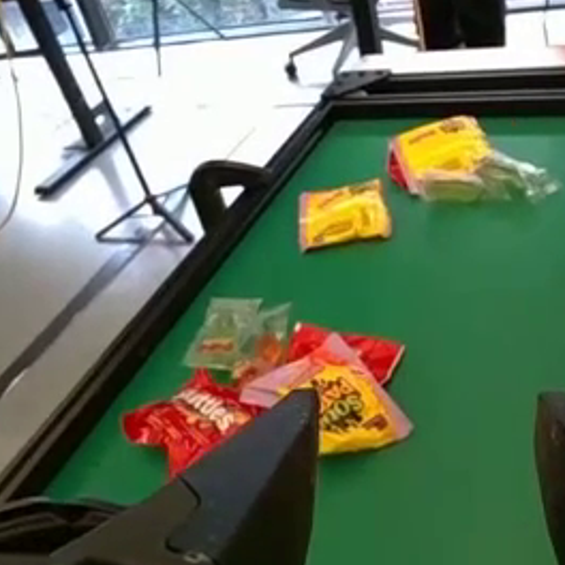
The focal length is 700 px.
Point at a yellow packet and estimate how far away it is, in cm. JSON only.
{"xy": [343, 212], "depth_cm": 56.1}
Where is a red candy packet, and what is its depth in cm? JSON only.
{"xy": [180, 424], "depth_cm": 40.5}
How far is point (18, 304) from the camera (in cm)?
220.4
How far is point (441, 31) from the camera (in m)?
2.912
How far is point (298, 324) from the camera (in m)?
0.468
